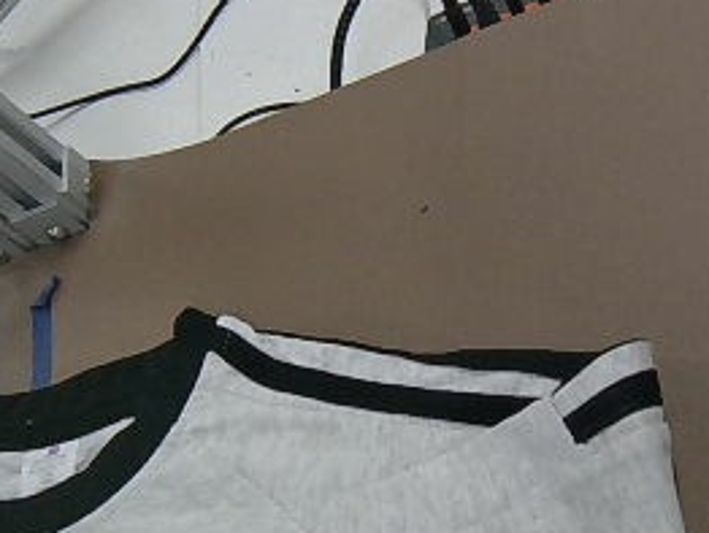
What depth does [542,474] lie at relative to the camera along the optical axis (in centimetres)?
40.6

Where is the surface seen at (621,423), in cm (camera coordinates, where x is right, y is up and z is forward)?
(8.3, -4.8, 38.1)

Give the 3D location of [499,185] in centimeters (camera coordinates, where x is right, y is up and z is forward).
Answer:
(5.6, 3.2, 49.0)

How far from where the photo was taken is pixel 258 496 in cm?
46.8

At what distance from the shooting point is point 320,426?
469 millimetres

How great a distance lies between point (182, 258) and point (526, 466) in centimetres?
20.3

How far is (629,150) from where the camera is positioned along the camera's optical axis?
1.536 ft

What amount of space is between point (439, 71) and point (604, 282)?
13.6cm

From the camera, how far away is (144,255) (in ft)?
1.850

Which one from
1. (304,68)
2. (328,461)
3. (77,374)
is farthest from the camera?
(304,68)

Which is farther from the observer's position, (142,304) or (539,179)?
(142,304)

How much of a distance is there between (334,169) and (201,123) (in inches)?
9.35

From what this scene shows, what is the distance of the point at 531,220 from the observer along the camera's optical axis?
0.474 meters

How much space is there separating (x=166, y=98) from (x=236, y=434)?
345 mm

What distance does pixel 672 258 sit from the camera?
0.436 m

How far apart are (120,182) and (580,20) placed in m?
0.220

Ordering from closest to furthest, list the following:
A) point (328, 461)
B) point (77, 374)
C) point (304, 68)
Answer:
point (328, 461) < point (77, 374) < point (304, 68)

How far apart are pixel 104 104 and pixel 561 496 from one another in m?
0.496

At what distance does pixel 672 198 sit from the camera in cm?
44.8

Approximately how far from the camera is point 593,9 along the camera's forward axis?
51.1 centimetres

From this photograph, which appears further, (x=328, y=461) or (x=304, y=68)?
(x=304, y=68)

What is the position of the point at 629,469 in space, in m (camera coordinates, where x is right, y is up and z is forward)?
(0.085, -0.062, 0.378)
